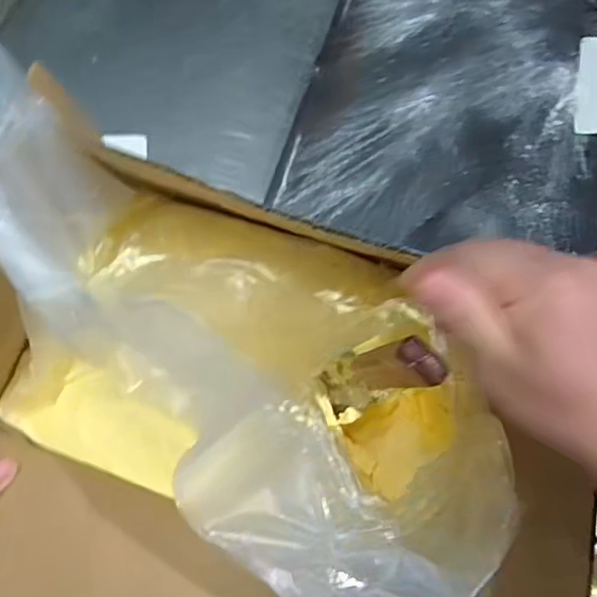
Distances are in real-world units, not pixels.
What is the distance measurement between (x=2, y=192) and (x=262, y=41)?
1.756 feet

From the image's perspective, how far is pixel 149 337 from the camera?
1.077 ft

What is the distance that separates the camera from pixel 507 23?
0.77 m

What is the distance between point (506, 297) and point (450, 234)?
0.42 meters

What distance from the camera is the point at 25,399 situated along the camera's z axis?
45.8 cm

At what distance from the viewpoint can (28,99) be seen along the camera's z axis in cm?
39.8

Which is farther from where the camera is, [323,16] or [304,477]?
[323,16]

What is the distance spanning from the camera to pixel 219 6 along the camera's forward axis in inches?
31.68

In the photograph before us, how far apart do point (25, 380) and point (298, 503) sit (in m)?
0.27

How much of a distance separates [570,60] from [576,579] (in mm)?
656

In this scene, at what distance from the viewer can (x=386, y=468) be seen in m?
0.49

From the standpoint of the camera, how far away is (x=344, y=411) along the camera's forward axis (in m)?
0.50

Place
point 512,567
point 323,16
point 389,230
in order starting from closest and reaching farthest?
point 512,567
point 389,230
point 323,16

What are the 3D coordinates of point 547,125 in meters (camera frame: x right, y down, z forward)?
(0.306, -0.213, 0.721)

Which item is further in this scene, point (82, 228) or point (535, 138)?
point (535, 138)

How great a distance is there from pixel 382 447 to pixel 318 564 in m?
0.20

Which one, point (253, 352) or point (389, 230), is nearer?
point (253, 352)

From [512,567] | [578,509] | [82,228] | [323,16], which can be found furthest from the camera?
[323,16]

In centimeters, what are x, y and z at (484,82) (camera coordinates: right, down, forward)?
(23.4, -27.3, 73.7)

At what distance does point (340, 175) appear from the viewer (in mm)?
688

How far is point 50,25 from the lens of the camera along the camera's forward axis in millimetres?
769

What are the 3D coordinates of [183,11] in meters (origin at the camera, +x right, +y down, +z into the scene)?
(-0.166, -0.407, 0.802)
